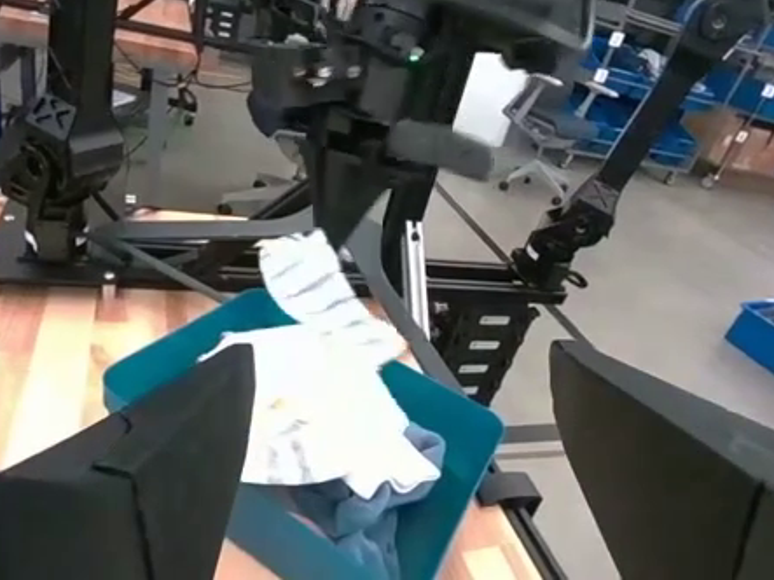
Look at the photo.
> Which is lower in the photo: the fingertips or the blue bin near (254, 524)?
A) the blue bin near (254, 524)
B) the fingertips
A) the blue bin near (254, 524)
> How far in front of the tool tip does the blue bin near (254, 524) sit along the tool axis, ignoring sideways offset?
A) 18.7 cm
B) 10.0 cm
A) 18.7 cm
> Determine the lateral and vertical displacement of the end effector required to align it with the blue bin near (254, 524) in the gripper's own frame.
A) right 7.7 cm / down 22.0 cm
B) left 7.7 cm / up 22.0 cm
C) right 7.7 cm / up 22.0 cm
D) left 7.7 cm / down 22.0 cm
D) left 7.7 cm / down 22.0 cm
